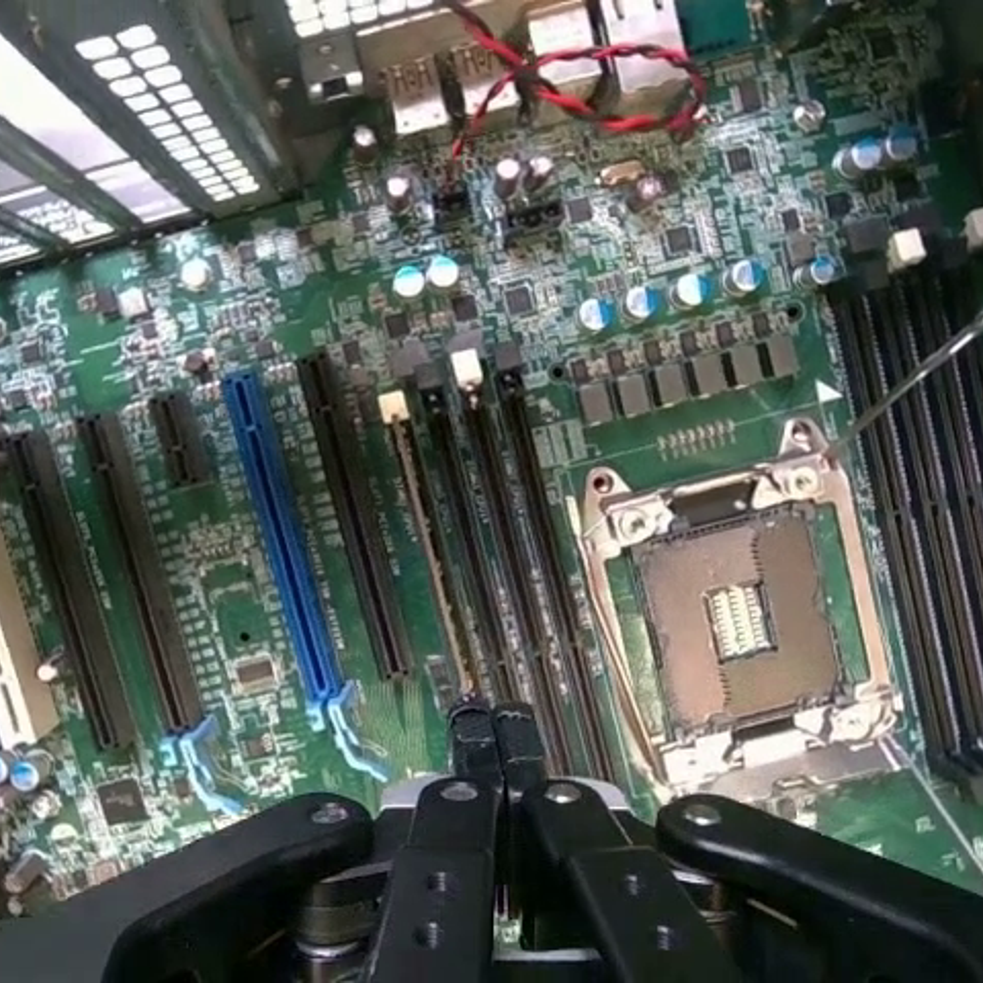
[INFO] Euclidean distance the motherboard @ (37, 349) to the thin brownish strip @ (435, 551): 4.8 inches
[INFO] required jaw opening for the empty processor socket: 2.9 inches
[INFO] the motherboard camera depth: 8.6 inches
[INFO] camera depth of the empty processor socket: 8.8 inches
